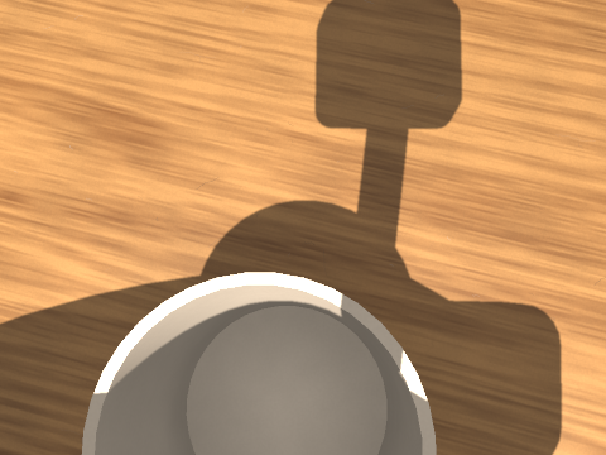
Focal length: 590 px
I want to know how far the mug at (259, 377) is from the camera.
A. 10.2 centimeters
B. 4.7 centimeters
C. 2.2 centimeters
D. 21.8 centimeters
D.
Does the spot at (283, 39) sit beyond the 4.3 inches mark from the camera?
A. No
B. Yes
B.
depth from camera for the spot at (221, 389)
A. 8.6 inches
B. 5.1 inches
A.
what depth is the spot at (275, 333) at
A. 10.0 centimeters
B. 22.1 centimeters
B.
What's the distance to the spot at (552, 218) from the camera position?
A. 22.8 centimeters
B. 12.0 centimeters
A.
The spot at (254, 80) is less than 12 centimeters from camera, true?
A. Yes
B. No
B.
